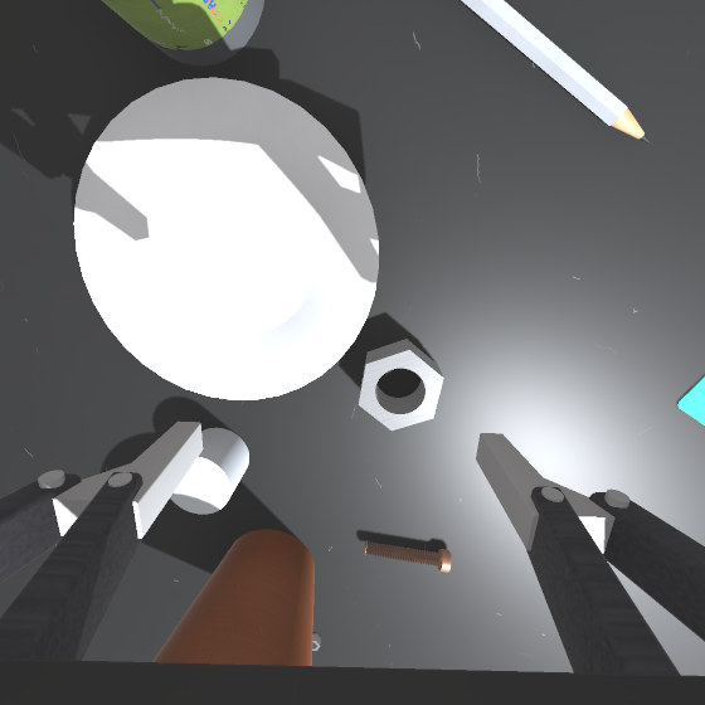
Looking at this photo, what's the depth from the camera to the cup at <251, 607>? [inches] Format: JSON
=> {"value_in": 7.2}
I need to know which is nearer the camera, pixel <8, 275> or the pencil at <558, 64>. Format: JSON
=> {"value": "pencil at <558, 64>"}
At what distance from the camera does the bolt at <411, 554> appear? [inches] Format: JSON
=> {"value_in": 9.1}
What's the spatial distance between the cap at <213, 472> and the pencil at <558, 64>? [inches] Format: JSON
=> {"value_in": 9.5}
